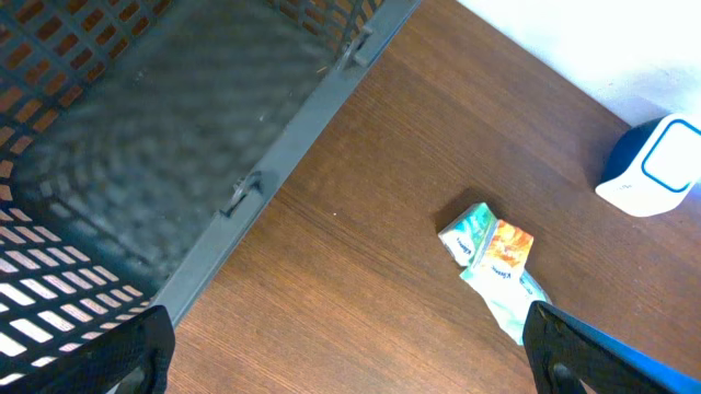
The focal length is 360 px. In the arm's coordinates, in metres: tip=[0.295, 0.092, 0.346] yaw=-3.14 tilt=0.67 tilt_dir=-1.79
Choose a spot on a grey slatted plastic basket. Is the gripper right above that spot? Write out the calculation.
Grey slatted plastic basket: at (171, 100)
Spot straight below the gripper: (301, 279)
Error right in the picture ≈ -0.164 m
Error up in the picture ≈ 0.208 m
Picture right, in the arm's axes = (cos(yaw), sin(yaw)) = (cos(-3.14), sin(-3.14)) = (-1.000, -0.002)
Picture up, in the arm's axes = (-sin(yaw), cos(yaw)) = (0.002, -1.000)
Move = error right × picture right + error up × picture up = -0.164 × (-1.000, -0.002) + 0.208 × (0.002, -1.000) = (0.164, -0.208) m
New position = tip + move = (0.295, 0.092) + (0.164, -0.208) = (0.459, -0.116) m
Distance to move = √(0.164² + (-0.208)²) = 0.265 m
Lined up (within 0.02 m)? 0.265 ≥ 0.02, so no
